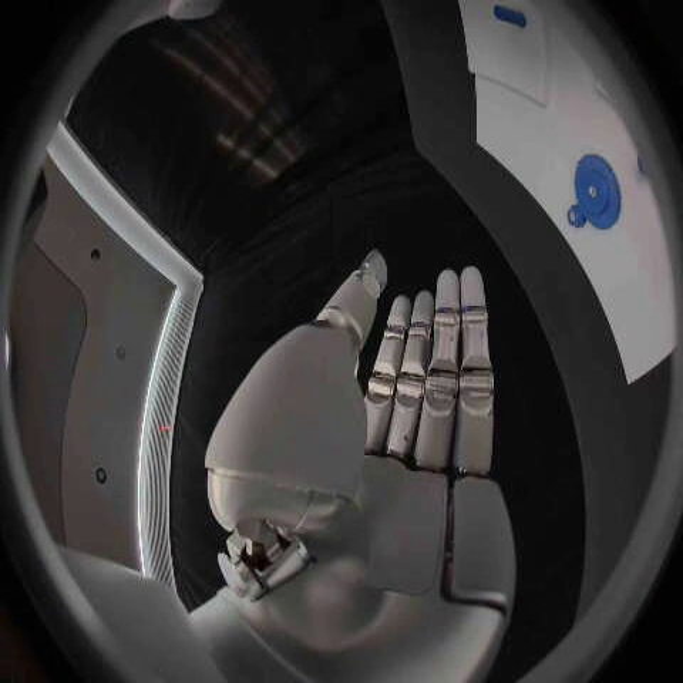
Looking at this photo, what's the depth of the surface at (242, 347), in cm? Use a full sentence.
The camera is separated from the surface at (242, 347) by 90.9 centimeters.
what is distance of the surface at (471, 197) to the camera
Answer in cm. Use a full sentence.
The range from the camera to the surface at (471, 197) is 34.4 centimeters.
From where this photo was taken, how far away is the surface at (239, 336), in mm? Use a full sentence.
The surface at (239, 336) lies at roughly 945 millimeters from the camera.
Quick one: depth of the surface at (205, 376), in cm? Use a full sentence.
In this image, the depth of the surface at (205, 376) is roughly 97.8 centimeters.
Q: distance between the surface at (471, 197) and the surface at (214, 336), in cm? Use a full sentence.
Between the surface at (471, 197) and the surface at (214, 336), the distance is 135.3 centimeters.
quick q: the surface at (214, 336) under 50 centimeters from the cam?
no
